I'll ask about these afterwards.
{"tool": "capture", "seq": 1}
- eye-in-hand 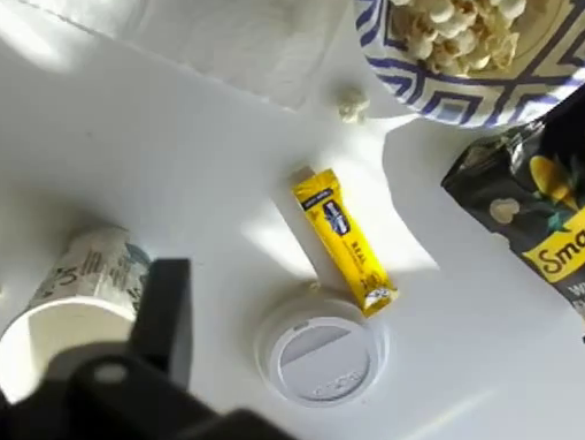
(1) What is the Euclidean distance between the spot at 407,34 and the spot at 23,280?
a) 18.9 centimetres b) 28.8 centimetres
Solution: b)
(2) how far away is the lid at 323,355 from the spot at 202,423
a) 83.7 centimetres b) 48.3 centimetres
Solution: b)
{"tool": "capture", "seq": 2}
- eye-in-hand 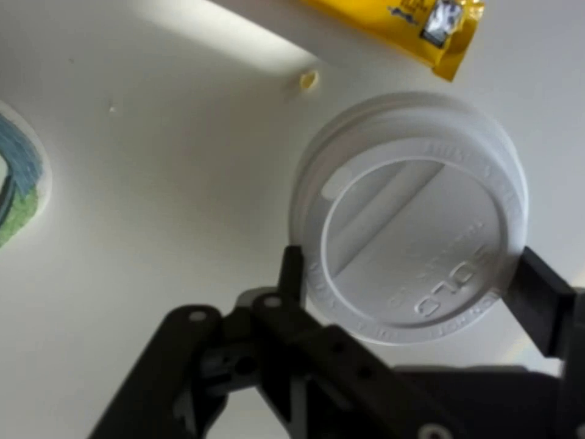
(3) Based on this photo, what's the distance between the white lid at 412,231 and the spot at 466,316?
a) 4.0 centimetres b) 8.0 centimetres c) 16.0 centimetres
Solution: a)
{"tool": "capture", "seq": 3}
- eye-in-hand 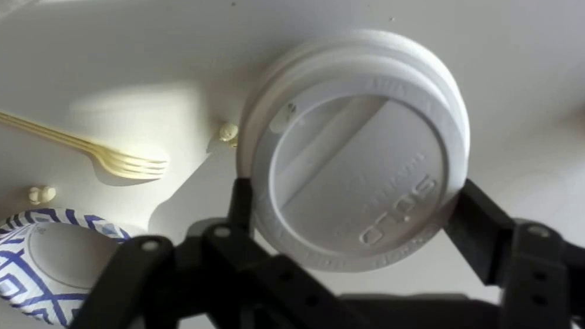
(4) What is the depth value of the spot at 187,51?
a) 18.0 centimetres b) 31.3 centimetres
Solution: b)
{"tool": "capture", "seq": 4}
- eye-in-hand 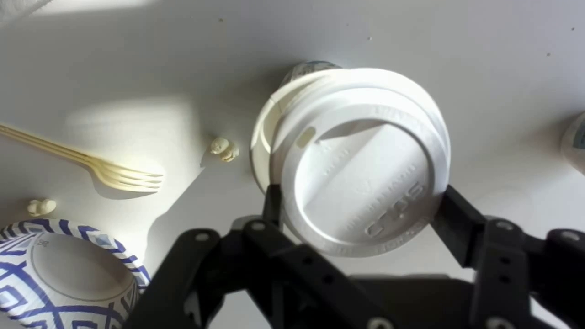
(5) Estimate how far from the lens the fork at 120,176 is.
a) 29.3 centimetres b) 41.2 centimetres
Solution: a)
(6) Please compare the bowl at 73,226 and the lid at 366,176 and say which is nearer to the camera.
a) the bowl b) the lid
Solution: b)
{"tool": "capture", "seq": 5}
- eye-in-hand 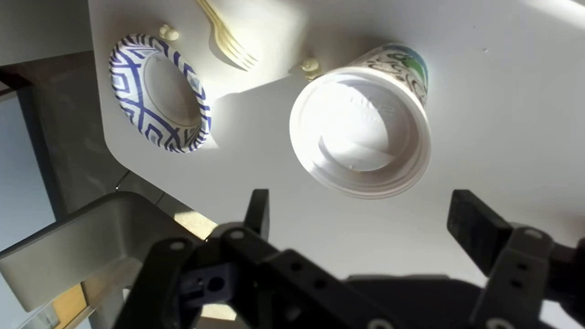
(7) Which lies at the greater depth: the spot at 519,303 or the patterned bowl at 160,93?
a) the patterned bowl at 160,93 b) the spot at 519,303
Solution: a)
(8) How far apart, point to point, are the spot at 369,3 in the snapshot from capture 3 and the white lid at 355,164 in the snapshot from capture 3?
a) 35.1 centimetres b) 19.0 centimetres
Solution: b)
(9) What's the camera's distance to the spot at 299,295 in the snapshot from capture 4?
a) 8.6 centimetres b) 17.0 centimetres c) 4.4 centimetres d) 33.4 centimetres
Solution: a)
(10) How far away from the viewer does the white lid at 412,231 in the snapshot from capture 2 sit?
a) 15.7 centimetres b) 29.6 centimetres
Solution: a)
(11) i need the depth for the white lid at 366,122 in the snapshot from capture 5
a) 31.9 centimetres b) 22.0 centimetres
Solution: b)
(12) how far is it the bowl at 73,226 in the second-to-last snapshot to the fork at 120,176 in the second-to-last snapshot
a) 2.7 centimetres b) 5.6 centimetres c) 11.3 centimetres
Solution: b)
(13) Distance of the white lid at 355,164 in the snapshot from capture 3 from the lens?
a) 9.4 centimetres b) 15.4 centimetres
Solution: b)
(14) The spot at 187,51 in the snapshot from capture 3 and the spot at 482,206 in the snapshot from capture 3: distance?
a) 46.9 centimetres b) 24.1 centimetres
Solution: b)
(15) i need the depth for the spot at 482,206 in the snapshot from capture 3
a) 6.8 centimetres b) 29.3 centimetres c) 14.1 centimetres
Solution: c)
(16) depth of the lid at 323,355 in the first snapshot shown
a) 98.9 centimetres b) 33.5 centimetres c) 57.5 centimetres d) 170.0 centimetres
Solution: c)
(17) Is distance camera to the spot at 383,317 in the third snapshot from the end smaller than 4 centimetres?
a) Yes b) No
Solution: b)
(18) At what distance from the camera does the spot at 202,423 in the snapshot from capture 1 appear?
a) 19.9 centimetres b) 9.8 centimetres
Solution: b)
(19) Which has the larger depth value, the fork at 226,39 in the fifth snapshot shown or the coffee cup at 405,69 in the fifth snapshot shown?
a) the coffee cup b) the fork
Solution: b)
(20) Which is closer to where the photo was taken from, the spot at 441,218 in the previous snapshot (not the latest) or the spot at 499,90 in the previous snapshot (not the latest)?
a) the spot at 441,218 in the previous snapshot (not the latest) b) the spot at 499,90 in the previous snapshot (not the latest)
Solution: a)
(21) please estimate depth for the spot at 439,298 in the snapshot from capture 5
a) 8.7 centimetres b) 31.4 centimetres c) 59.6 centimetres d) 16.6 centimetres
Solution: a)
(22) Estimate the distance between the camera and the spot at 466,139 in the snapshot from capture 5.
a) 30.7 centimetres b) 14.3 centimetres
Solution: a)
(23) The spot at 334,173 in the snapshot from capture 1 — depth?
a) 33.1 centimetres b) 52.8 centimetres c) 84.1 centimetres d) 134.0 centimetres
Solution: b)
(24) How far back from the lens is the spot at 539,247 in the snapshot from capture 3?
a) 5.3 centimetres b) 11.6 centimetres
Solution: b)
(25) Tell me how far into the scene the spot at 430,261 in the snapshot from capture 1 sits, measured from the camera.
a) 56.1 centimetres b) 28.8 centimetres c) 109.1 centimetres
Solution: a)
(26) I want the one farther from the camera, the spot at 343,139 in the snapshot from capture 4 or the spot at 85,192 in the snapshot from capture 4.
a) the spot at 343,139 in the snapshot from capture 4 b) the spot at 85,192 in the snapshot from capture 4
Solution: b)
